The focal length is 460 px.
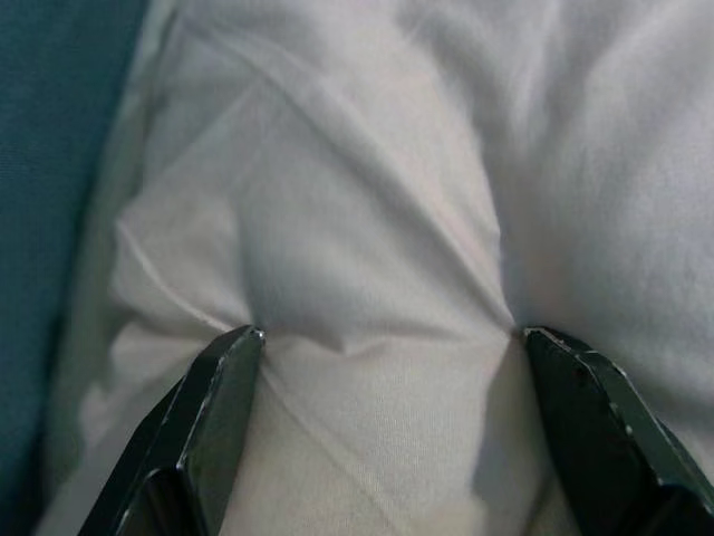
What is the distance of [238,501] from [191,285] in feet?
0.167

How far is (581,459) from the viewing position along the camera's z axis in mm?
82

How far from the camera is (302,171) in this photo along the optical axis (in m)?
0.109

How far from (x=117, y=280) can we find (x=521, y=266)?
98 millimetres

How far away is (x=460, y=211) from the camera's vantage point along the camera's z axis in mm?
103

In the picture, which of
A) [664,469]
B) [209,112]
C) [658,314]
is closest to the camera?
[664,469]

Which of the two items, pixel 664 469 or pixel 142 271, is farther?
pixel 142 271

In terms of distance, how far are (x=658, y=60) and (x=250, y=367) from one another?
10.9 cm

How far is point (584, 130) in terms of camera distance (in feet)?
0.322

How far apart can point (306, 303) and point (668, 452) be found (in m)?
0.073

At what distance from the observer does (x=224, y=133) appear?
116 mm

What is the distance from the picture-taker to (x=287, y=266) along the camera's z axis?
10.8 cm

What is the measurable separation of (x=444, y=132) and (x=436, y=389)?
0.060 metres

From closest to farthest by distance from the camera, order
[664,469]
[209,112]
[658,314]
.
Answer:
1. [664,469]
2. [658,314]
3. [209,112]

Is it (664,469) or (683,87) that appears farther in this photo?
(683,87)

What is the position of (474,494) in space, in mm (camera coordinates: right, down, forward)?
(23, 46, 92)

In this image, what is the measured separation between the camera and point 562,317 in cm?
9.9

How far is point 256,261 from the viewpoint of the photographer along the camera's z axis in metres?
0.110

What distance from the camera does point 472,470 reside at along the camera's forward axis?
9.3 centimetres

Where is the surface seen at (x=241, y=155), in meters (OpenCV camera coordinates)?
(-0.030, -0.028, 0.113)

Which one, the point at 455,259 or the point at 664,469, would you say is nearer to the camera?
the point at 664,469

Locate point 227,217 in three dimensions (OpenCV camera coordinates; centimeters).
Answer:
(-3.3, -1.2, 11.2)
